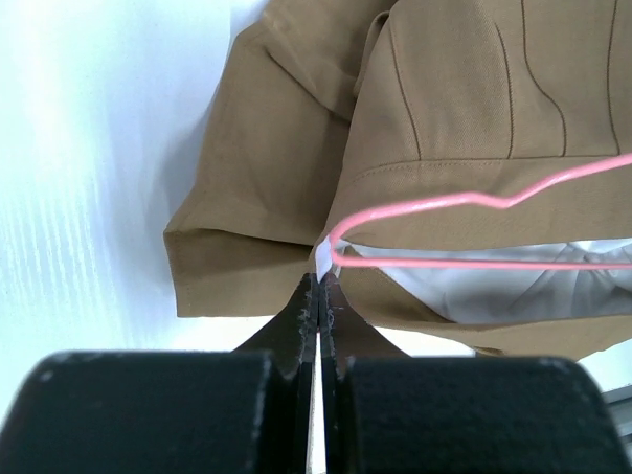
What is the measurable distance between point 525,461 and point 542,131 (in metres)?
0.16

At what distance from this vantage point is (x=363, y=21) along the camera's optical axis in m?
0.20

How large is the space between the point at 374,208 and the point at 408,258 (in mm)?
60

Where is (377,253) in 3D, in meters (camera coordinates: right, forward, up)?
(0.030, 0.204, -0.008)

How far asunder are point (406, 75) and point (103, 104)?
0.13 m

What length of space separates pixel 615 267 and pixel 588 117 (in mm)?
107

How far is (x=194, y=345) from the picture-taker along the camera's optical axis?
0.20 meters

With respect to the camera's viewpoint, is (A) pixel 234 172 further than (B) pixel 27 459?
Yes

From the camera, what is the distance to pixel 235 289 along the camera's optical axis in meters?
0.20

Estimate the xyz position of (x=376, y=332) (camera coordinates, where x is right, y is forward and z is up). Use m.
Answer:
(0.014, 0.094, -0.022)

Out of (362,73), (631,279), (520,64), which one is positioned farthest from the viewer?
(631,279)

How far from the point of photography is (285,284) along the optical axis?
210 millimetres

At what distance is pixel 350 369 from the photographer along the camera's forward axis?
0.118 feet

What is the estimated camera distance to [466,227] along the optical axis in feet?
0.57

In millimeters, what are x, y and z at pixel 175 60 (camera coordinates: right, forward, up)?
(-62, 178, 77)

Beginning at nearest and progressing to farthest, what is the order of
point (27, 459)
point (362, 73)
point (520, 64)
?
point (27, 459) < point (520, 64) < point (362, 73)

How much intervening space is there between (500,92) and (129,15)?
0.15 meters

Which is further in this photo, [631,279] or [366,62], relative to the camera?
[631,279]

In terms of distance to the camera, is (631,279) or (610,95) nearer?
(610,95)

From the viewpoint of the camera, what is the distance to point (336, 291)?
4.95 inches

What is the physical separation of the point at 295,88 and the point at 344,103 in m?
0.03

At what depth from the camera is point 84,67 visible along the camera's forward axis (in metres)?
0.17

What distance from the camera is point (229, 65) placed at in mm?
189
